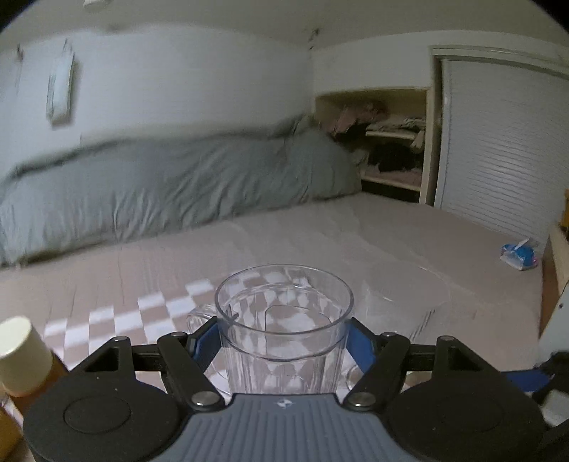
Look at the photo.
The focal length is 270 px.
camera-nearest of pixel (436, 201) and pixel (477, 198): pixel (477, 198)
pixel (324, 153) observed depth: 131.1 centimeters
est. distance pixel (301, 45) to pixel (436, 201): 126.3 centimeters
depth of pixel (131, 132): 97.0 centimeters
